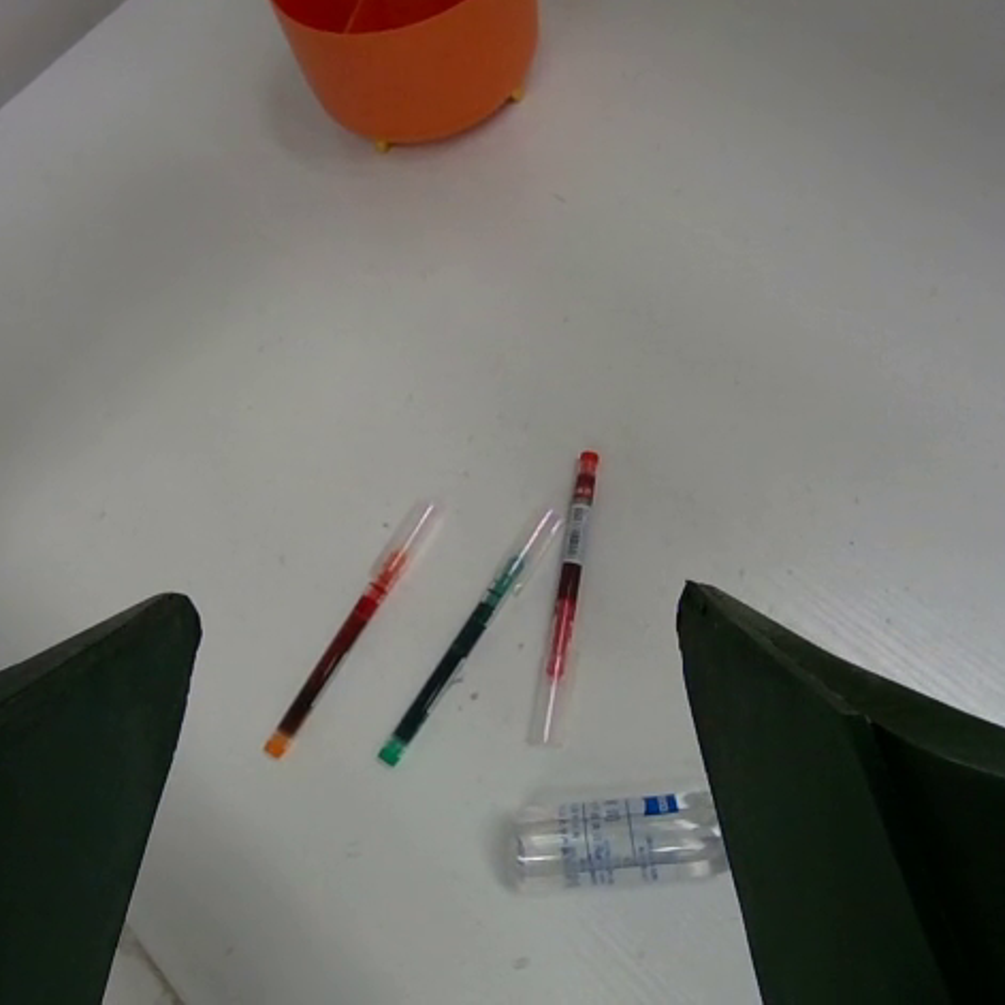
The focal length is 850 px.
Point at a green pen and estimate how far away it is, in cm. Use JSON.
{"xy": [534, 545], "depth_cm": 41.0}
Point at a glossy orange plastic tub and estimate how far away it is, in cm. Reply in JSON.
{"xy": [410, 60], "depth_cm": 44.5}
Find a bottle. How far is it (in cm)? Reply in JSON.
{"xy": [647, 839], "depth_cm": 32.8}
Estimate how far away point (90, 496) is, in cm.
46.9
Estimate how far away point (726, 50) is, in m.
0.503
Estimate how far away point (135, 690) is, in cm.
12.2
